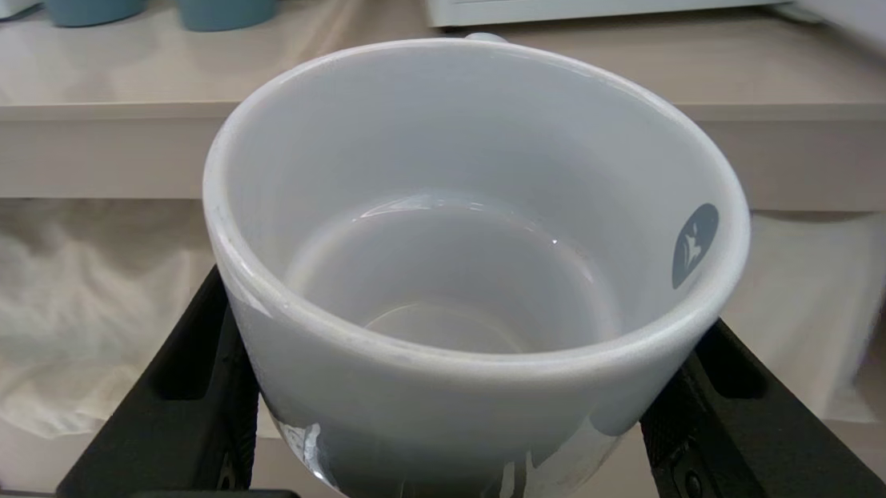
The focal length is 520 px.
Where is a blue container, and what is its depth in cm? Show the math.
Position in the image: (222, 5)
Edge pixels: (178, 5), (275, 5)
Apparent span = 275 - 178 = 97 px
Real span ≈ 10.6 cm
Distance from the camera = focal length * real span / apparent span = 520 * 10.6 / 97 = 56.8 cm
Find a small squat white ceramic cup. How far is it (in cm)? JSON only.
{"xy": [478, 217], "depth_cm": 13.7}
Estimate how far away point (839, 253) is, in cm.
58.3
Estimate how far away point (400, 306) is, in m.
0.14
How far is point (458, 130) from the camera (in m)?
0.13
